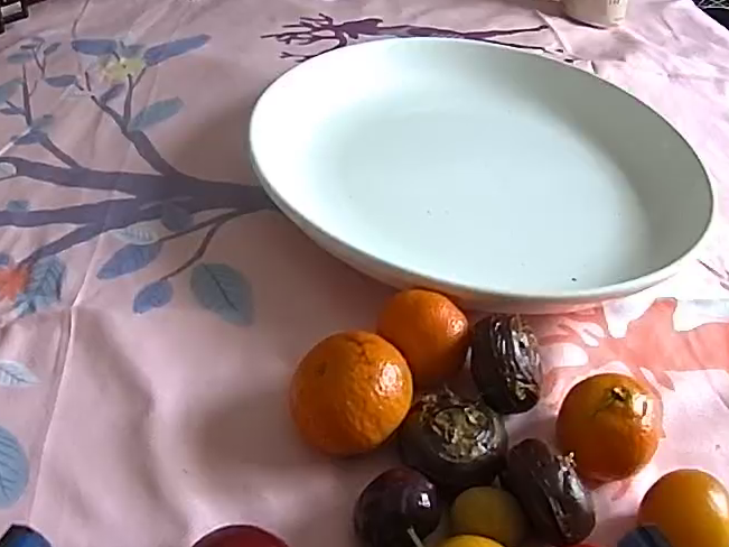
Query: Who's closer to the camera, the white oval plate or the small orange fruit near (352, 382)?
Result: Pretty sure it's the small orange fruit.
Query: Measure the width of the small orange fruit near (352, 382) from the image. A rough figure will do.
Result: I'd put it at 2 inches.
